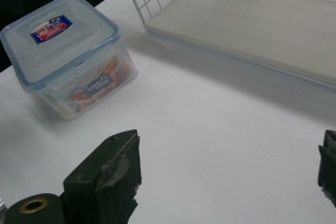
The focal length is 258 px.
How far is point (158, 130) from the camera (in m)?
0.286
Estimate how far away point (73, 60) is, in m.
0.280
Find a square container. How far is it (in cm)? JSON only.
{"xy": [60, 47], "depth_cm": 30.0}
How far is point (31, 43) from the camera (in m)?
0.320
